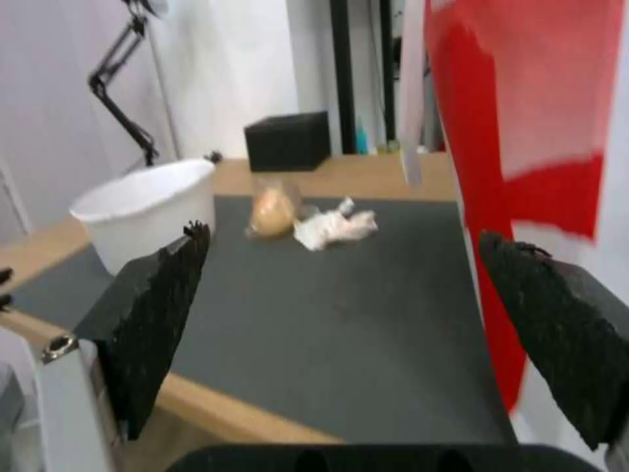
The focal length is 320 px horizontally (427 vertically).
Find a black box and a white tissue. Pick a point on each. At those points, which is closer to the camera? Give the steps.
Black box: pixel (289, 141), depth: about 82.5 cm
White tissue: pixel (328, 227), depth: about 49.7 cm
Depths: 49.7 < 82.5
Answer: white tissue
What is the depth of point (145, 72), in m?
1.13
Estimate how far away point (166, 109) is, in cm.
115.0
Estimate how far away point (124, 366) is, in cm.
7.5
